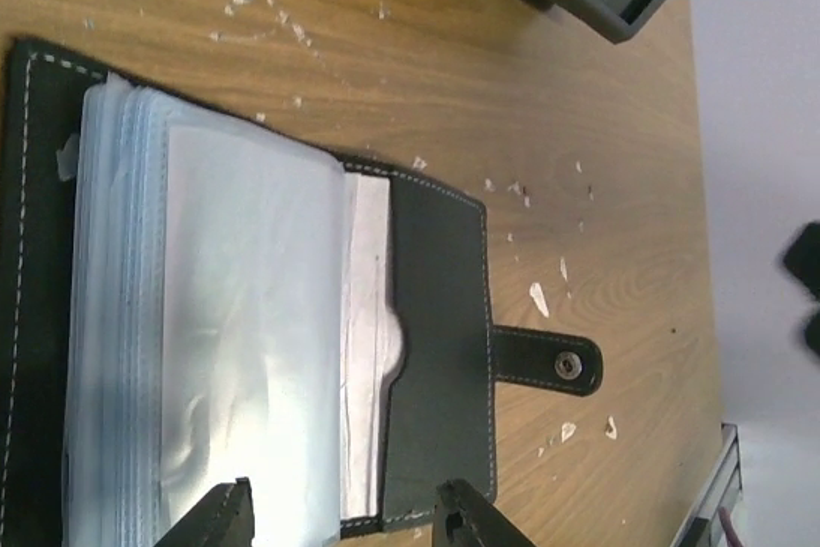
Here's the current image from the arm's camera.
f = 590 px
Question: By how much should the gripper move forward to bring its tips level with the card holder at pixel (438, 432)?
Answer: That'd be 7 cm.

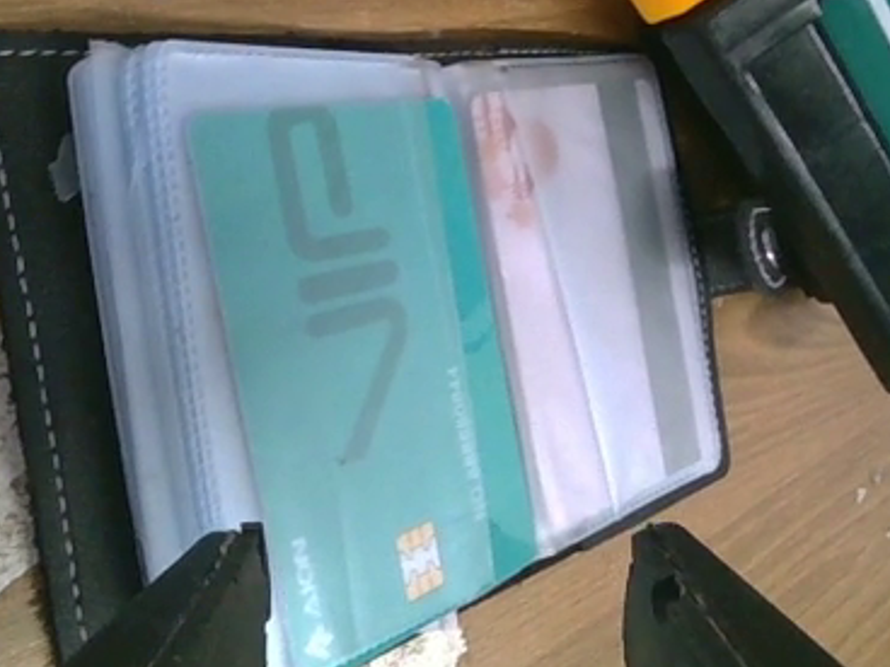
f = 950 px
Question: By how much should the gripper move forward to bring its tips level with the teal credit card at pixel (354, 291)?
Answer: That'd be 6 cm.

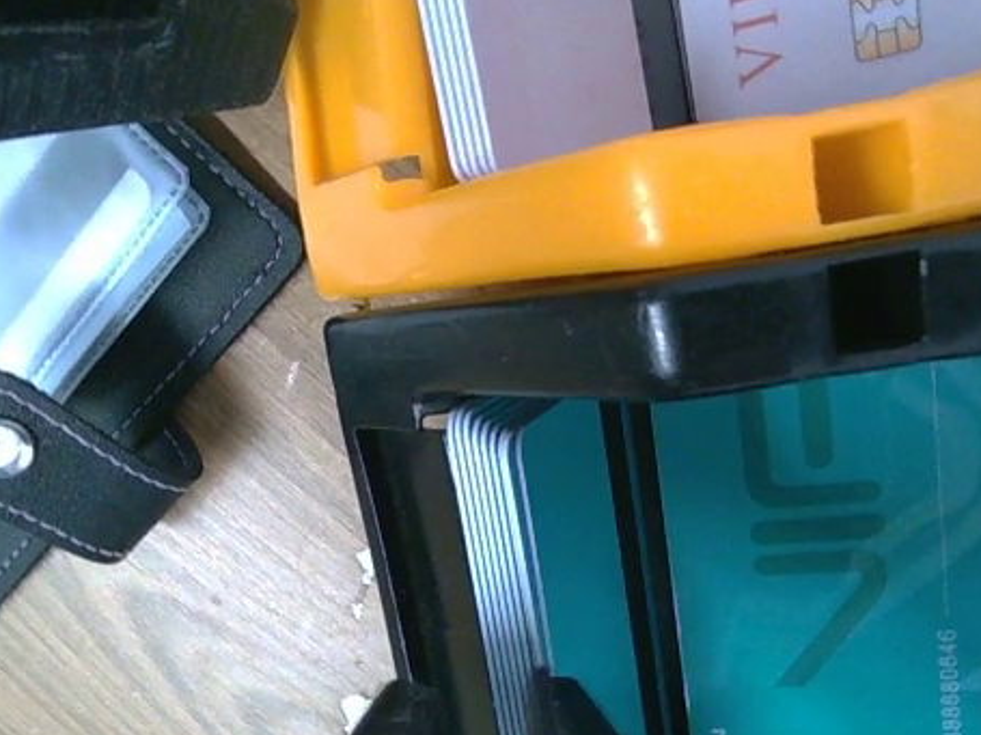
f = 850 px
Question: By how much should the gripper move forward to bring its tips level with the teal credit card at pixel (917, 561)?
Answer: That'd be 4 cm.

